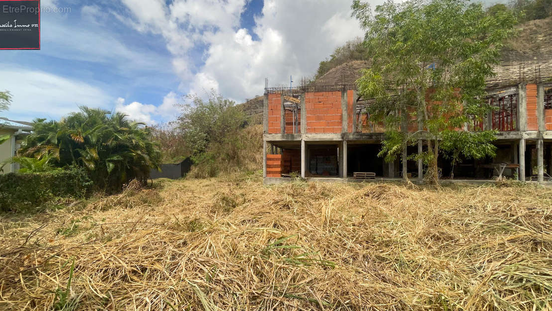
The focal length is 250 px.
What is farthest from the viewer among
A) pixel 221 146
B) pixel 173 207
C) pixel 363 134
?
pixel 221 146

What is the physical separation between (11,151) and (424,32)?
1931cm

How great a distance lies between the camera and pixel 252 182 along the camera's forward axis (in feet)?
45.0

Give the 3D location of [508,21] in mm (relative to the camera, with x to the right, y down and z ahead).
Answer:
(7736, -4443, 8101)

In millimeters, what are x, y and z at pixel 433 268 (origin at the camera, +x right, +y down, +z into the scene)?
(1864, 1337, 2843)

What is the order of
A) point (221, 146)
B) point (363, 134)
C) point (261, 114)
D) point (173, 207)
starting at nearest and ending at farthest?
point (173, 207) → point (363, 134) → point (221, 146) → point (261, 114)

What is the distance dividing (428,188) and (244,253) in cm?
900

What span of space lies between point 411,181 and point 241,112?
16.0 metres

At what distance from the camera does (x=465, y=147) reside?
8.60 m

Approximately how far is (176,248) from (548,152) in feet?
70.4

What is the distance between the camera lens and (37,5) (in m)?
6.89

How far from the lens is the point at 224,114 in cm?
2217

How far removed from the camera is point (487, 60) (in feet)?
27.5

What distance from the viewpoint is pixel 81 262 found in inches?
108

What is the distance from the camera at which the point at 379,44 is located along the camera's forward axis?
9358 millimetres

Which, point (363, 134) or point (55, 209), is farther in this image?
point (363, 134)

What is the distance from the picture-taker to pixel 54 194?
807cm

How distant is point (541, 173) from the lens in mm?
10863

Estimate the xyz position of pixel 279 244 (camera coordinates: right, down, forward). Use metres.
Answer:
(0.05, 1.17, 3.22)

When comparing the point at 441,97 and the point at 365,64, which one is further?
the point at 365,64

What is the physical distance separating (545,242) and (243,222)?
4.26m

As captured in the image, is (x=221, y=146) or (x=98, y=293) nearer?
(x=98, y=293)

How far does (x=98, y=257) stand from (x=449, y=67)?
11589mm
